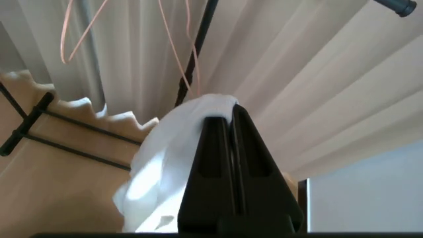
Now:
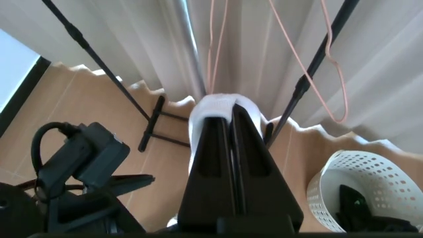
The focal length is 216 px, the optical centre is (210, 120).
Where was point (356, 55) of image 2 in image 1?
[235, 75]
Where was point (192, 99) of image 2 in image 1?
[88, 101]
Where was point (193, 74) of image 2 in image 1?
[90, 69]
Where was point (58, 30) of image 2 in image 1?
out of view
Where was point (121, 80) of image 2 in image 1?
out of view
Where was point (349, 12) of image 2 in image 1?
[209, 13]
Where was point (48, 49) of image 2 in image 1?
out of view
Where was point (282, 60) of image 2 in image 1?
[178, 69]
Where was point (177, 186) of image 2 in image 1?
[49, 198]
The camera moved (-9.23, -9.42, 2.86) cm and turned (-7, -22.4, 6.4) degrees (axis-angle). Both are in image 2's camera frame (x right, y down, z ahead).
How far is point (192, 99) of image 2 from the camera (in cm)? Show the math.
Same point in image 1: (88, 101)
Lens distortion: small
With the camera's turn undone = (88, 101) rotated by (7, 22.4, -6.4) degrees = (180, 86)
Parallax in y = 86 - 99 = -13 px
Pixels from centre = 86 - 120 = -34 px
Depth = (focal length * move down - pixels from centre * move ahead) / parallax = (216 * (-9.42) - (-34) * 2.86) / (-13) = (-2034.72 - (-97.24)) / (-13) = -1937.48 / (-13) = 149.0 cm
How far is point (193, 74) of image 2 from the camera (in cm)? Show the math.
Same point in image 1: (90, 69)
Lens distortion: small
With the camera's turn undone = (90, 69) rotated by (7, 22.4, -6.4) degrees = (177, 57)
Parallax in y = 57 - 74 = -17 px
Pixels from centre = 57 - 120 = -63 px
Depth = (focal length * move down - pixels from centre * move ahead) / parallax = (216 * (-9.42) - (-63) * 2.86) / (-17) = (-2034.72 - (-180.18)) / (-17) = -1854.54 / (-17) = 109.1 cm
